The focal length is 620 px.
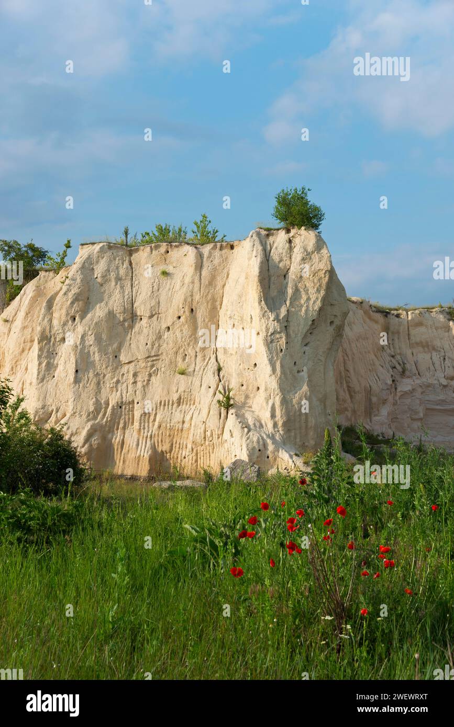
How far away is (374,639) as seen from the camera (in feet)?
15.6

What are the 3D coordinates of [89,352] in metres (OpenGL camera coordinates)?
(-3.90, 0.32, -17.53)

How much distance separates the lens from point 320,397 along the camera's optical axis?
15.6 meters

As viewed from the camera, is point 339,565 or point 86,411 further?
point 86,411

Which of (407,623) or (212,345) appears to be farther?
(212,345)

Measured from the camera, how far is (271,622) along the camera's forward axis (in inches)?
185

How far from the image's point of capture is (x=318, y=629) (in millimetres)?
4727

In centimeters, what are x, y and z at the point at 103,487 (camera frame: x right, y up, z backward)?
(-261, -262, -1309)

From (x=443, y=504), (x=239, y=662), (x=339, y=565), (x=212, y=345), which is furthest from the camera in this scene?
(x=212, y=345)

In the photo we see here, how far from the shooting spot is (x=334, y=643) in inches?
180

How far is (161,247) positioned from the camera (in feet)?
58.6

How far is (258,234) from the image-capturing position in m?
16.3

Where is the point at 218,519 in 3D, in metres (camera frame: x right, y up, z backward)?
(-0.11, -1.97, -7.82)

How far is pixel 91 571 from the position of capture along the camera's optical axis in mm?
6094

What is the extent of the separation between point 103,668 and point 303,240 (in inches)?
519

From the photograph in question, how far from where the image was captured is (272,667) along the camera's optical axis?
4.39m

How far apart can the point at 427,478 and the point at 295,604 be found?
15.9 feet

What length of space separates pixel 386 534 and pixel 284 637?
258 cm

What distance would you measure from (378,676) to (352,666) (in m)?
0.24

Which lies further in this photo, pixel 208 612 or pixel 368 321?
pixel 368 321

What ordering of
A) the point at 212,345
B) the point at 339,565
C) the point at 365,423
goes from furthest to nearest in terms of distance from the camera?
the point at 365,423 > the point at 212,345 > the point at 339,565

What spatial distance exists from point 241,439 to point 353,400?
345 inches

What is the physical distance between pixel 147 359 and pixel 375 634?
1299 centimetres
